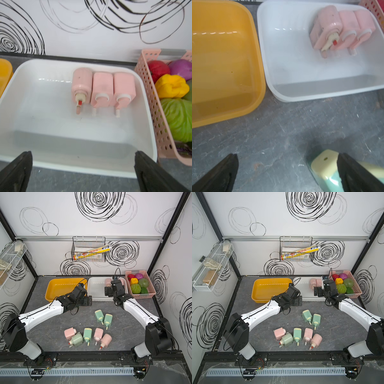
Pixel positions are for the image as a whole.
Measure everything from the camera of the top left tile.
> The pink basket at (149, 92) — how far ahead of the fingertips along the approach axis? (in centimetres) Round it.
20cm ahead.
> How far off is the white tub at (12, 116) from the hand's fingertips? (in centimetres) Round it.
Looks like 27cm.
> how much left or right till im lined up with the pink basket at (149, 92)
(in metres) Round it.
About 0.18m right, I think.
